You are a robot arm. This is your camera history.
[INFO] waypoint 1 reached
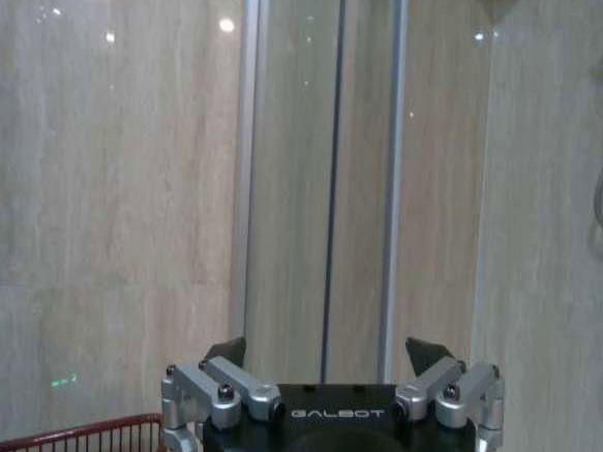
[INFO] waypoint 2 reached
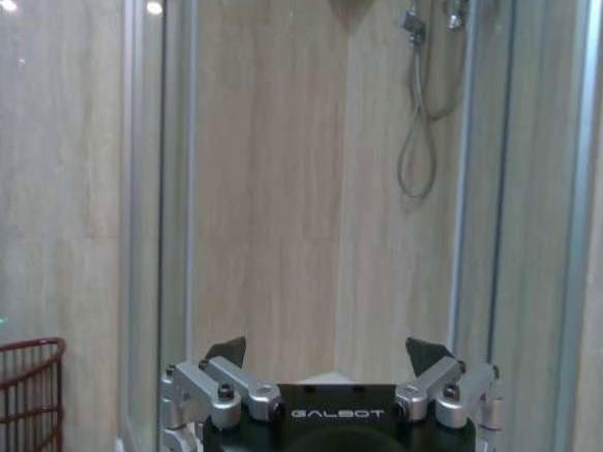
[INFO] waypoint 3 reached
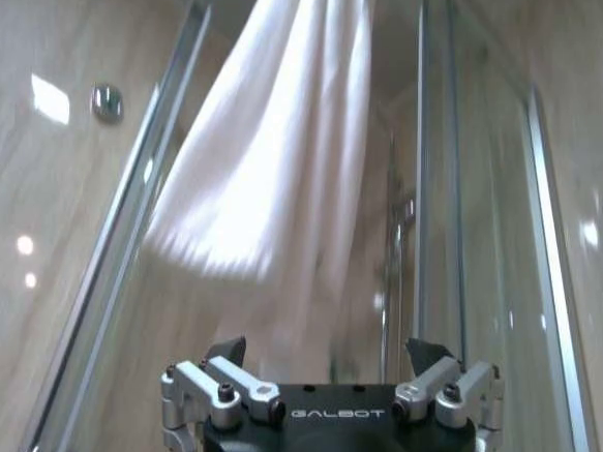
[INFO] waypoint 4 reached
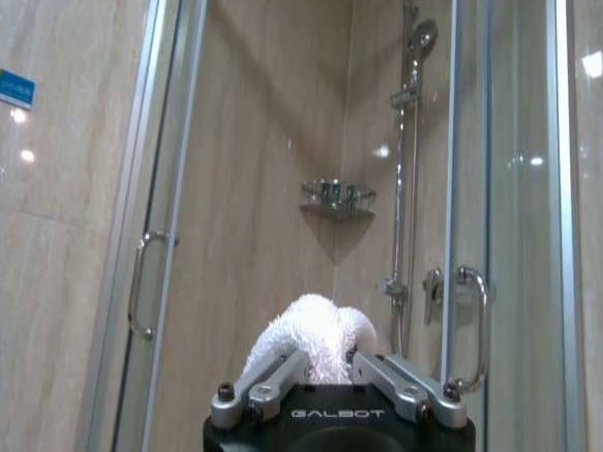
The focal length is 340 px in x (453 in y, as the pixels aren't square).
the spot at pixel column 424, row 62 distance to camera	122.4 centimetres
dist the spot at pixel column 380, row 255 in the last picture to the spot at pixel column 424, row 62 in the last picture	55.4 centimetres
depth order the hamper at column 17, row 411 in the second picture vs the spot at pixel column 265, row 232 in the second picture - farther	The spot at pixel column 265, row 232 in the second picture
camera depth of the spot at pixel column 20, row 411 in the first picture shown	62.9 centimetres
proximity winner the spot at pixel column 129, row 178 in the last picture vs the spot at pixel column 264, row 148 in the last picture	The spot at pixel column 129, row 178 in the last picture
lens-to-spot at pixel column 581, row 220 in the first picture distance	86.4 centimetres
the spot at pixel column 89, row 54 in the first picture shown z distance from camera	65.4 centimetres
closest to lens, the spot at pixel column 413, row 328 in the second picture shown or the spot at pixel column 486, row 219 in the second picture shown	The spot at pixel column 486, row 219 in the second picture shown
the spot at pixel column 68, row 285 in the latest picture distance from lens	93.0 centimetres
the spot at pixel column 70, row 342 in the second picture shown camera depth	93.7 centimetres
